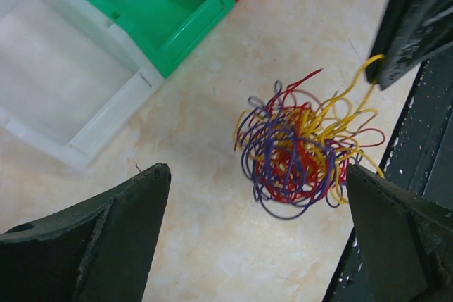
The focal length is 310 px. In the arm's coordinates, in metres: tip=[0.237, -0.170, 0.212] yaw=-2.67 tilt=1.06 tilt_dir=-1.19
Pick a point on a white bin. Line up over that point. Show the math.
White bin: pixel (53, 71)
Where the gripper would land: (228, 182)
Gap right in the picture: about -0.188 m
Gap up in the picture: about 0.114 m
Picture right, in the arm's axes = (cos(yaw), sin(yaw)) = (cos(-2.67), sin(-2.67)) = (-0.891, -0.454)
Picture up, in the arm's axes = (-sin(yaw), cos(yaw)) = (0.454, -0.891)
Move = gap right * picture right + gap up * picture up = -0.188 * (-0.891, -0.454) + 0.114 * (0.454, -0.891) = (0.219, -0.016) m
Goal = tip + move = (0.237, -0.170) + (0.219, -0.016) = (0.456, -0.186) m
Length of the move = sqrt(0.219^2 + (-0.016)^2) = 0.220 m
Lined up before moving (within 0.02 m)? 0.220 >= 0.02, so no
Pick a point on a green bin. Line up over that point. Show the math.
Green bin: pixel (167, 1)
Where the gripper would land: (228, 182)
Gap right in the picture: about -0.076 m
Gap up in the picture: about 0.209 m
Picture right, in the arm's axes = (cos(yaw), sin(yaw)) = (cos(-2.67), sin(-2.67)) = (-0.891, -0.454)
Picture up, in the arm's axes = (-sin(yaw), cos(yaw)) = (0.454, -0.891)
Move = gap right * picture right + gap up * picture up = -0.076 * (-0.891, -0.454) + 0.209 * (0.454, -0.891) = (0.163, -0.152) m
Goal = tip + move = (0.237, -0.170) + (0.163, -0.152) = (0.400, -0.322) m
Length of the move = sqrt(0.163^2 + (-0.152)^2) = 0.223 m
Lined up before moving (within 0.02 m)? 0.223 >= 0.02, so no
